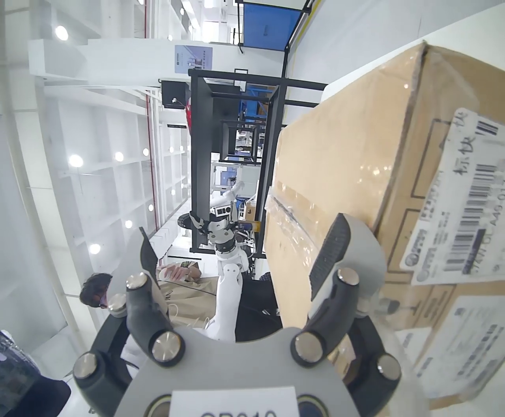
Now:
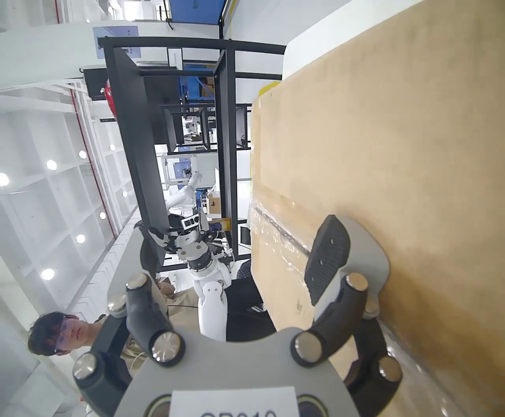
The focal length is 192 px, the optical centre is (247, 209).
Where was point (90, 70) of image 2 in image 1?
[167, 82]
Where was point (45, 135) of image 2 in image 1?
[120, 131]
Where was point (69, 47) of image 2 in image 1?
[152, 62]
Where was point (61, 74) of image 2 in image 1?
[142, 81]
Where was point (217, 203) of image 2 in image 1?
[253, 211]
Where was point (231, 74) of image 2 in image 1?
[281, 104]
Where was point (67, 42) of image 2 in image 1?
[152, 57]
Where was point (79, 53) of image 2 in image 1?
[159, 68]
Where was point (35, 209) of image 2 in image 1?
[99, 191]
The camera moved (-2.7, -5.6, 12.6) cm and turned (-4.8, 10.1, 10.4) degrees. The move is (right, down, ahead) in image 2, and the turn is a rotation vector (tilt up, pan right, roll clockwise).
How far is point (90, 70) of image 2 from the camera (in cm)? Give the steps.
Same point in image 1: (167, 82)
Lens distortion: too large to triangulate
Depth ≈ 283.2 cm
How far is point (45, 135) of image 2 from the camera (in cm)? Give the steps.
Same point in image 1: (120, 131)
Lens distortion: too large to triangulate
Depth ≈ 374.7 cm
